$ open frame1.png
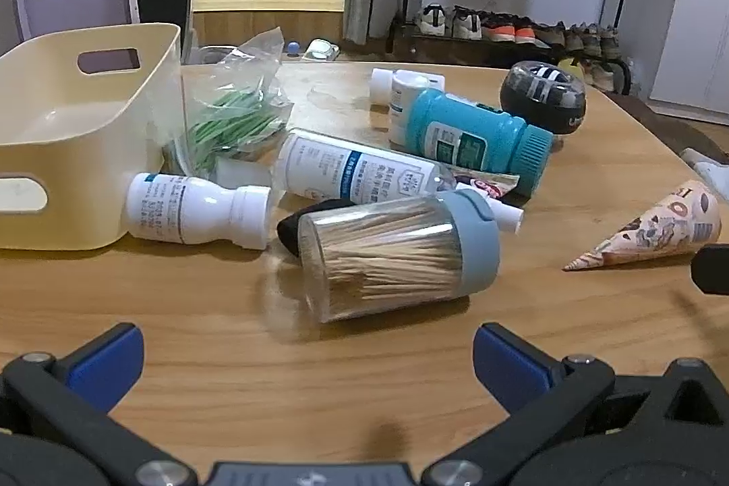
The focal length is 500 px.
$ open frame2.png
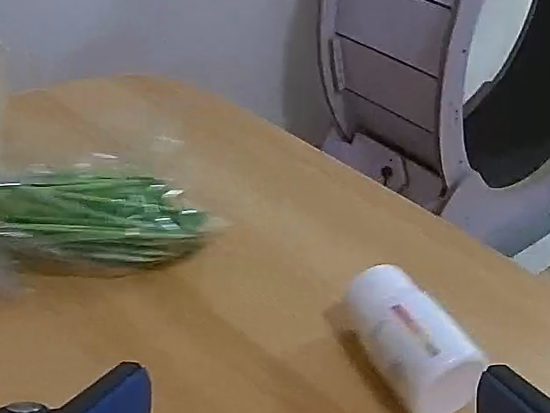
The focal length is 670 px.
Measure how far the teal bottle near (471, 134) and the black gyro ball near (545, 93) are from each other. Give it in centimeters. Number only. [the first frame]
10
